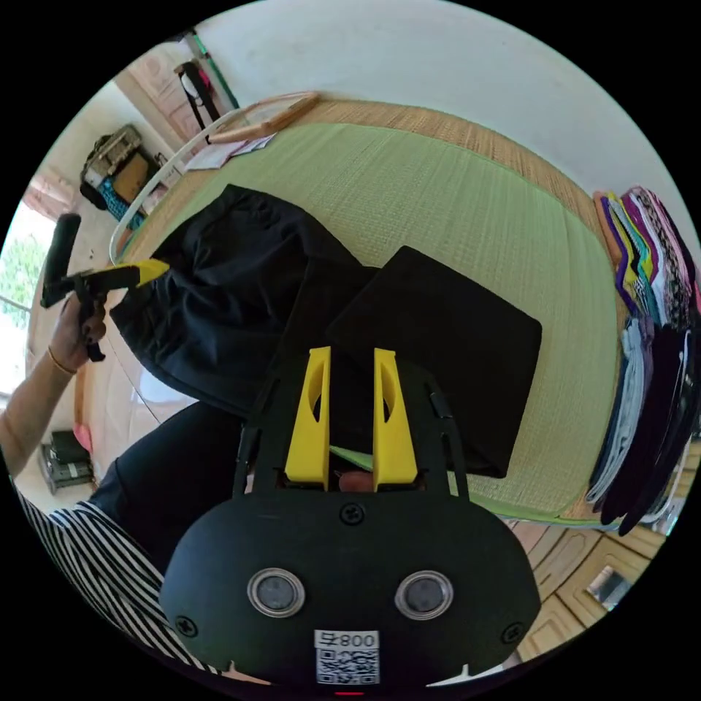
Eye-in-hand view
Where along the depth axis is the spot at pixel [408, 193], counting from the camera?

Approximately 33.2 cm.

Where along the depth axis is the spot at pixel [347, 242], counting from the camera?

Approximately 33.0 cm.

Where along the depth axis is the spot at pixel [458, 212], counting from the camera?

Approximately 31.4 cm.

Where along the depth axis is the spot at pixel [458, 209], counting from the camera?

Approximately 31.5 cm.

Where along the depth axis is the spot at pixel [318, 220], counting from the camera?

Approximately 32.7 cm.

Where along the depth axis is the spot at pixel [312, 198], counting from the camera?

Approximately 35.6 cm.

